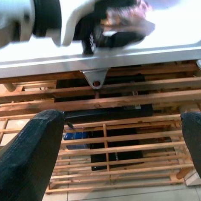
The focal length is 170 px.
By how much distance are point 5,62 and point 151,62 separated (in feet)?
0.738

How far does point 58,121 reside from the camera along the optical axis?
88 mm

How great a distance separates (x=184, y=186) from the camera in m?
0.771

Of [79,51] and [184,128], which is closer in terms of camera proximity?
[184,128]

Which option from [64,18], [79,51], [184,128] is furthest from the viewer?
[79,51]

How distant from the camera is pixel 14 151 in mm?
62

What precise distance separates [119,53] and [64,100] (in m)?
0.113

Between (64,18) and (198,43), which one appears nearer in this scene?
(64,18)

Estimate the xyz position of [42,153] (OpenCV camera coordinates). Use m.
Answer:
(-0.023, 0.021, 0.070)

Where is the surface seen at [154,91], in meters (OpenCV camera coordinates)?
(0.088, -0.014, 0.275)

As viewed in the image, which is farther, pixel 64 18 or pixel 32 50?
pixel 32 50

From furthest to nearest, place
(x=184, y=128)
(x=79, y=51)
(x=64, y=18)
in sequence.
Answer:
(x=79, y=51), (x=64, y=18), (x=184, y=128)

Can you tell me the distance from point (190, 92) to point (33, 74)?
252mm

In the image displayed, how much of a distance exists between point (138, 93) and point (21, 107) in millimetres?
183

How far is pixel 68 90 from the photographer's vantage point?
0.263 meters

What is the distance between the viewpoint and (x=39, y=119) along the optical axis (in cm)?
7.7

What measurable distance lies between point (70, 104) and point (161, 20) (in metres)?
0.194

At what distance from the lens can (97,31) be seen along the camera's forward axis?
0.787 ft

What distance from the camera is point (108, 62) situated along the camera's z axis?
26.6 centimetres

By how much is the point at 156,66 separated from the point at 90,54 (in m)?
0.117

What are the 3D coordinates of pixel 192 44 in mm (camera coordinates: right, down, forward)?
(145, -89, 260)

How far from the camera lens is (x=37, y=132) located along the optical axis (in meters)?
0.070

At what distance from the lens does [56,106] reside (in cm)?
26.5
